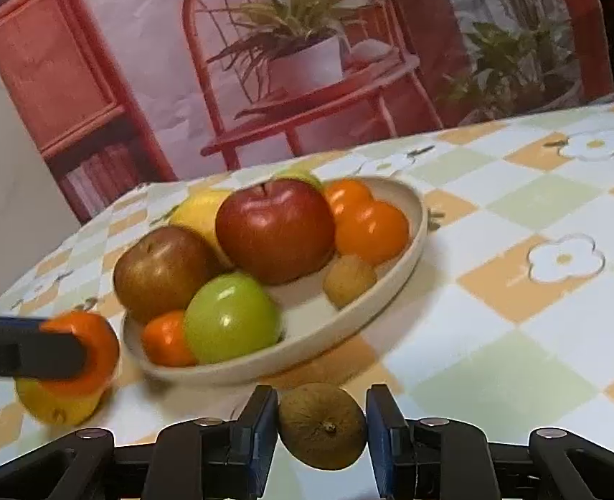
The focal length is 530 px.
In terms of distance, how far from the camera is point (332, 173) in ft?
1.603

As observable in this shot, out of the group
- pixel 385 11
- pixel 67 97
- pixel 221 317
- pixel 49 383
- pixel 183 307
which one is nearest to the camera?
pixel 49 383

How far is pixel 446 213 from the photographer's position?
1.099 feet

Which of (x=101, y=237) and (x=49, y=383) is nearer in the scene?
(x=49, y=383)

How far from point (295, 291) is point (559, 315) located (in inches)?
6.09

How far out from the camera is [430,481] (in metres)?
0.095

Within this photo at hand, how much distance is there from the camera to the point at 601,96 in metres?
1.129

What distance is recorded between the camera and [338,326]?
0.235m

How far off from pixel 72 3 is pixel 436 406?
931 mm

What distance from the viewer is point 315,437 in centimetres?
13.0

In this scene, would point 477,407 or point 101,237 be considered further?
point 101,237

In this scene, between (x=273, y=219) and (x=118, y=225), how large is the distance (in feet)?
1.325

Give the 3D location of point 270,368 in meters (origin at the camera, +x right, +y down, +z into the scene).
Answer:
(-0.017, 0.054, 0.242)

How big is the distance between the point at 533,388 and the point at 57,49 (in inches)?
37.41

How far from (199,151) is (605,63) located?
37.91 inches

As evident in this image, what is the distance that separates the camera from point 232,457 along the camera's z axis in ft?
0.319

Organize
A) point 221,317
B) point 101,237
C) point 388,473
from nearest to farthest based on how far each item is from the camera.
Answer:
point 388,473
point 221,317
point 101,237

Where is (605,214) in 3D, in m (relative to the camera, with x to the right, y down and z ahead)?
(0.162, -0.021, 0.259)

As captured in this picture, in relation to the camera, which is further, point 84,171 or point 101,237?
point 84,171

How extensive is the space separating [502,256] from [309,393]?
6.72 inches

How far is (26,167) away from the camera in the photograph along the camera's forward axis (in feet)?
3.937

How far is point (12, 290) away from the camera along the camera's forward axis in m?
0.597

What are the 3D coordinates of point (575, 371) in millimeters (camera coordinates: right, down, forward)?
(102, 45, 182)
